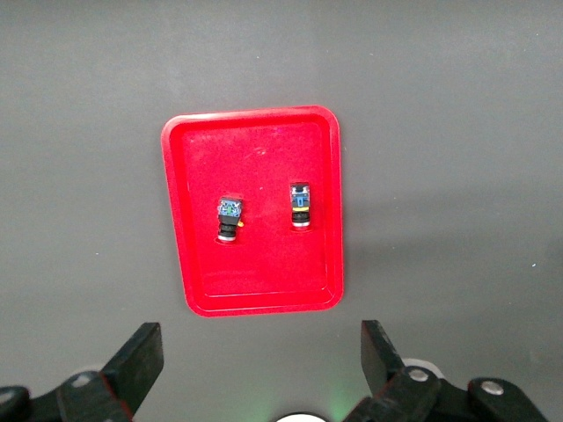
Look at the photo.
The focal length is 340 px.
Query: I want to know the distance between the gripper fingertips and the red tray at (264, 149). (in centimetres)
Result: 40.6cm
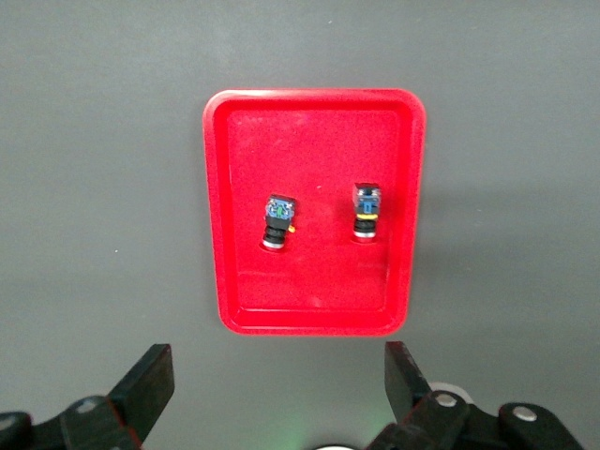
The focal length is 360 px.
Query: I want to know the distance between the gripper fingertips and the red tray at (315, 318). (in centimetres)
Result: 37.7cm
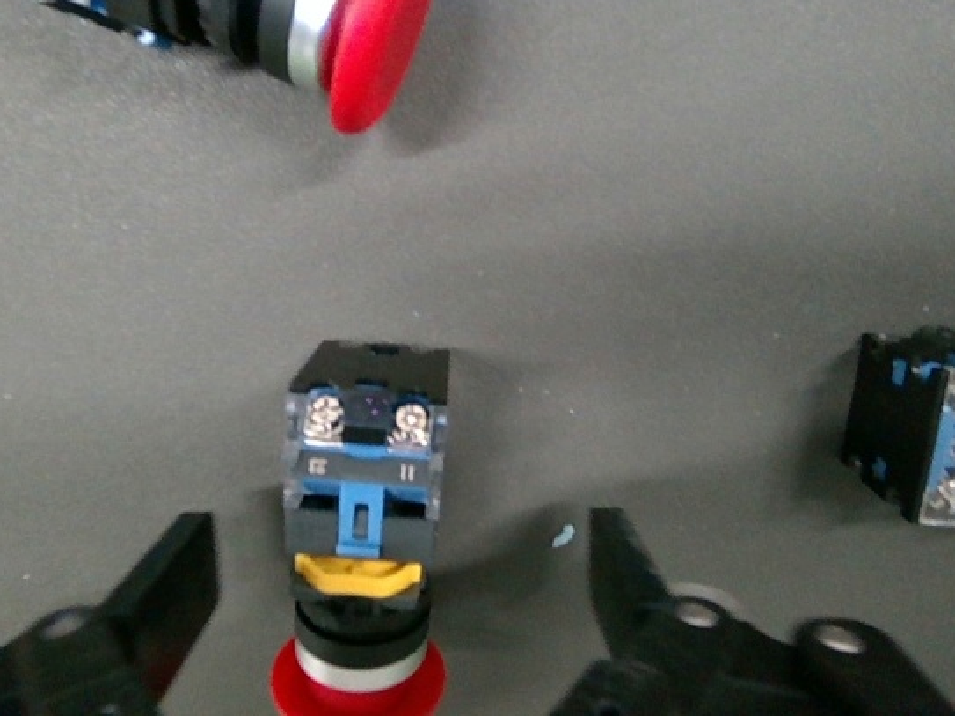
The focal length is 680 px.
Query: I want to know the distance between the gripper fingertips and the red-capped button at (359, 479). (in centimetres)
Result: 4.9cm
